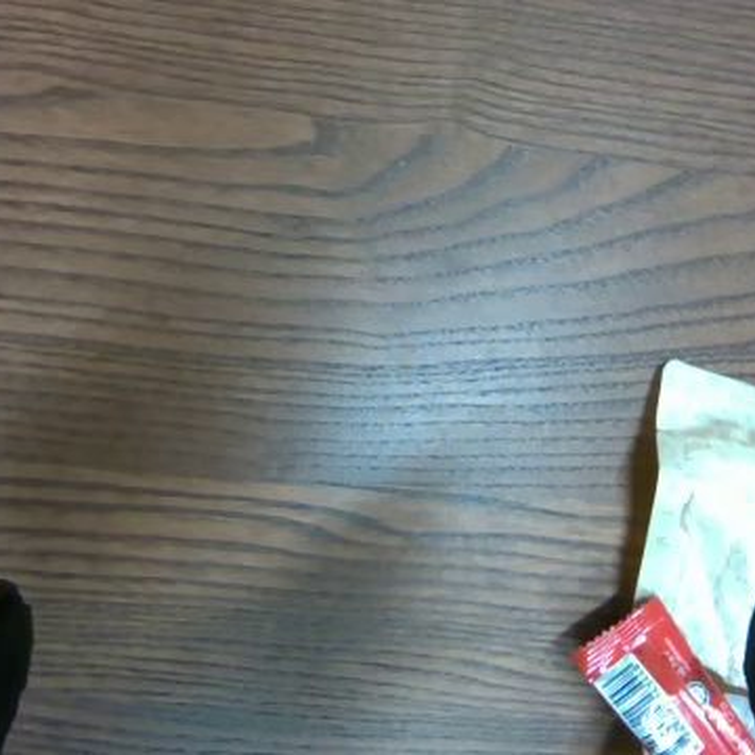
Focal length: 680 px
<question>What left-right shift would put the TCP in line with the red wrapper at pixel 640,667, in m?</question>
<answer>It comes to 0.082 m to the right.</answer>
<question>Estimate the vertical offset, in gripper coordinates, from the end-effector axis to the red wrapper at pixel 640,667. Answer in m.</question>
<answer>It's 0.101 m down.</answer>
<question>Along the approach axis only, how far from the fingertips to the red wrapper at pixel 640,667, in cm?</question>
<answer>Estimated 8.0 cm.</answer>
